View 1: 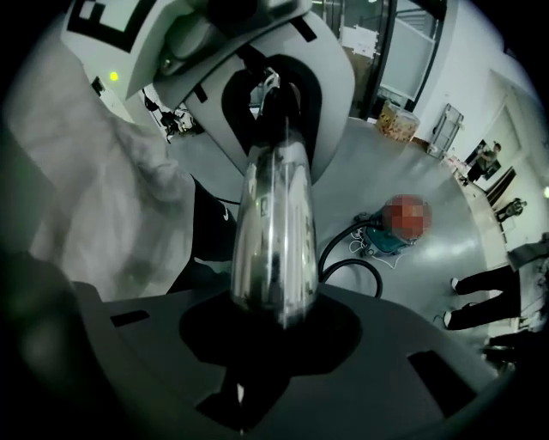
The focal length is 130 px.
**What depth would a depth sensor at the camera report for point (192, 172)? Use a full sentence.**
Point (192, 172) has a depth from the camera of 4.6 ft.

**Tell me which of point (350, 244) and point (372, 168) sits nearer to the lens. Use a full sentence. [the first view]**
Checking point (350, 244) against point (372, 168), the one with less depth is point (350, 244).

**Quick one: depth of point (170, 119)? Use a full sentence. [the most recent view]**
From the look of it, point (170, 119) is 5.2 ft from the camera.

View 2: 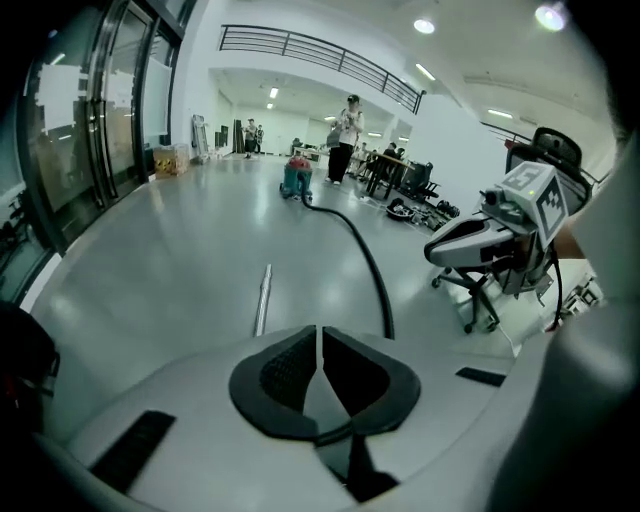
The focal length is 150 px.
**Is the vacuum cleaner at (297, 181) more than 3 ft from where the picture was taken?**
yep

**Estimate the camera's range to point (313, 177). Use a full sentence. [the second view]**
Relative to the camera, point (313, 177) sits at a depth of 9.4 ft.

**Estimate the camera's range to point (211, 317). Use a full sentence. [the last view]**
The distance from the camera to point (211, 317) comes out to 1.6 ft.

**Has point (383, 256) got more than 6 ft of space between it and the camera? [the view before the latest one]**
nope

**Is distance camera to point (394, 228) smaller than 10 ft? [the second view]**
yep

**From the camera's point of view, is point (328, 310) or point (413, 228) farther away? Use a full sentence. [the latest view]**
Comparing how far point (413, 228) and point (328, 310) are from the camera, the farther is point (413, 228).

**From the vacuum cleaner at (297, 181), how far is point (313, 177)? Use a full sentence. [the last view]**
The vacuum cleaner at (297, 181) and point (313, 177) are 5.0 ft apart.

